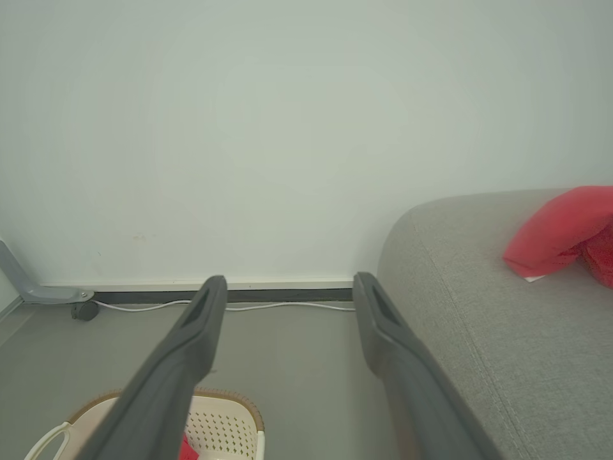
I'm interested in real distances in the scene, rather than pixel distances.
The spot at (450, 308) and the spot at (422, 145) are four hundred eight millimetres apart.
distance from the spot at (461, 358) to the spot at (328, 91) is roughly four hundred ninety-five millimetres
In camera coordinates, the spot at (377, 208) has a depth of seven hundred seventeen millimetres.
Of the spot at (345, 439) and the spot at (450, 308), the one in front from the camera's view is the spot at (450, 308).
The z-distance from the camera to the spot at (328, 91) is five hundred ninety-nine millimetres.
